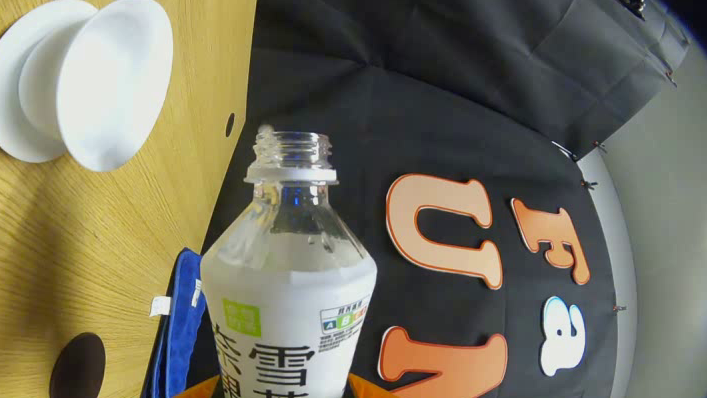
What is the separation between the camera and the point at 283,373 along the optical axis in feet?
0.267

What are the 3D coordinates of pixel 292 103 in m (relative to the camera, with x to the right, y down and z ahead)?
(-0.142, -0.277, 0.772)

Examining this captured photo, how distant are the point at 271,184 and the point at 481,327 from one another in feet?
2.136

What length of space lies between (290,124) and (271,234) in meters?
0.692

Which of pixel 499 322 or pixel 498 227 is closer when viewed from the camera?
pixel 499 322

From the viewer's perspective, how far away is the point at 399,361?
500 mm

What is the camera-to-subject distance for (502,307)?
63.4 centimetres

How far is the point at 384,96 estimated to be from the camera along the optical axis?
2.870 feet

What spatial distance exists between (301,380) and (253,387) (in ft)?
0.055

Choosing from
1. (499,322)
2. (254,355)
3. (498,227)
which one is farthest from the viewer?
(498,227)

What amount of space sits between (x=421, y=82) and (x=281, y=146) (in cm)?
100.3

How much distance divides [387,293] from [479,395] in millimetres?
325

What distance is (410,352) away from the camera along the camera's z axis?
515 millimetres

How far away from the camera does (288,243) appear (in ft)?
0.280

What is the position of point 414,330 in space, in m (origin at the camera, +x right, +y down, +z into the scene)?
(0.124, 0.267, 0.542)

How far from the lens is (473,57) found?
0.864 meters

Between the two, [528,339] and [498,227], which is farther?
[498,227]

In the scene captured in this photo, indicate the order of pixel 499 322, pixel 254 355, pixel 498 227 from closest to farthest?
pixel 254 355 < pixel 499 322 < pixel 498 227

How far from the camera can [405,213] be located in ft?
2.246

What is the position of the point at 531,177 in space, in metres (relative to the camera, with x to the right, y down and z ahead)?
(0.594, -0.097, 0.943)

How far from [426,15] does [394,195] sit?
60.3 centimetres

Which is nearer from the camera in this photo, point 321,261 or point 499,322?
point 321,261

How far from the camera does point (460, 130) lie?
35.88 inches
